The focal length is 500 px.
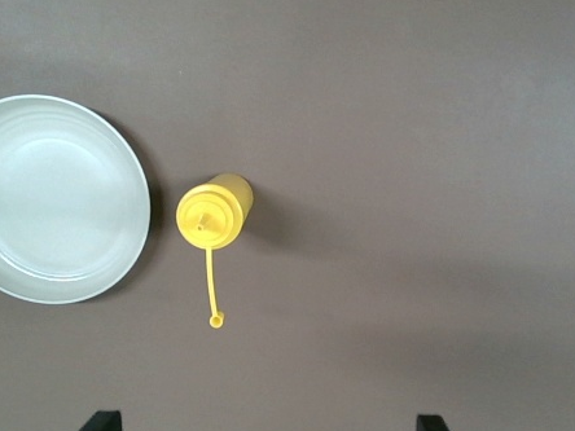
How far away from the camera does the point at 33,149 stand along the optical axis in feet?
1.607

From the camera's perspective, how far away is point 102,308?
52.1cm

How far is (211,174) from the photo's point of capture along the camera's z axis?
0.496m

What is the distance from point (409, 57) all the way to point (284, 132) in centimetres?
13.8

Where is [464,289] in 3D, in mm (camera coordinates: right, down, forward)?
(184, 77, 511)

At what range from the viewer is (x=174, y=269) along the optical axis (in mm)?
513

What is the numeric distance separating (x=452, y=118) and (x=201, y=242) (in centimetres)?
27.6

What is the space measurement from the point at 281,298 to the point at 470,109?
0.264 metres

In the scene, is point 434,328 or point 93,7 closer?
point 93,7

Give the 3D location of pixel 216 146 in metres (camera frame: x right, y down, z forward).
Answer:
(-0.068, -0.066, 0.492)

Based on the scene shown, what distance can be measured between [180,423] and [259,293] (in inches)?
6.90

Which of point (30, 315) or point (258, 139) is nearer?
point (258, 139)

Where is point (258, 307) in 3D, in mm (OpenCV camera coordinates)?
(-30, 96, 517)

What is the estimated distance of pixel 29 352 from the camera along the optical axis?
0.530 m

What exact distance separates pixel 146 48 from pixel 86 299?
9.68 inches

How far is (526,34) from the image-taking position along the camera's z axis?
1.545 feet

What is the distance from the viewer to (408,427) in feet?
1.764

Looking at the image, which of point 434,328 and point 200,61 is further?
point 434,328

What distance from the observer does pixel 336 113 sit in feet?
1.587

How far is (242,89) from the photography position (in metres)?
0.483

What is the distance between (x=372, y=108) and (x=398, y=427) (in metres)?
0.345
